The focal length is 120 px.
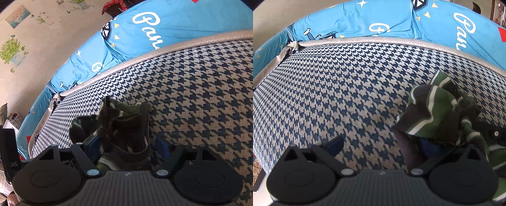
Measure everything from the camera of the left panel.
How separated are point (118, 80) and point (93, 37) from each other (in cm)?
23.8

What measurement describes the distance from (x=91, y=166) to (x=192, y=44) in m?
0.339

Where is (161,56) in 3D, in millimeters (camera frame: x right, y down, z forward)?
(98, -150, 301)

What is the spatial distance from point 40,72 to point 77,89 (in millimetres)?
913

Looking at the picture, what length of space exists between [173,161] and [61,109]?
660mm

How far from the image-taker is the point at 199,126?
5.79 inches

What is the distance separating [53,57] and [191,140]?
5.022 feet

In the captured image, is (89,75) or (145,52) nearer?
(145,52)

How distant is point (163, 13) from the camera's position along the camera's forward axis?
9.45 inches

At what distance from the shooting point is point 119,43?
14.53 inches

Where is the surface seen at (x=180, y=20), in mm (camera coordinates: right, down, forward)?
(147, -249, 231)

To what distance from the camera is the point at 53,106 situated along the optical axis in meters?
0.732

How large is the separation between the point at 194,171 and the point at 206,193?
1.8cm

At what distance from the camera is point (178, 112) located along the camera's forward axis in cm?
18.1

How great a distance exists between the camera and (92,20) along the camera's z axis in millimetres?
1284

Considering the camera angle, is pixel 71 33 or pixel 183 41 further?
pixel 71 33

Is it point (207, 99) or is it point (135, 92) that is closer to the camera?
point (207, 99)

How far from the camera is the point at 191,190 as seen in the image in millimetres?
39

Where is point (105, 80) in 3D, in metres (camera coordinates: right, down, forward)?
(-0.083, -0.112, 0.433)

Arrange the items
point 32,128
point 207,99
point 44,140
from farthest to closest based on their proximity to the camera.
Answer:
point 32,128, point 44,140, point 207,99

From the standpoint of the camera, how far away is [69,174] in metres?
0.051

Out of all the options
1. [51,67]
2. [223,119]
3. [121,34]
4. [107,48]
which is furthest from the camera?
[51,67]

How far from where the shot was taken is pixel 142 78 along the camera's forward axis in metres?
0.290
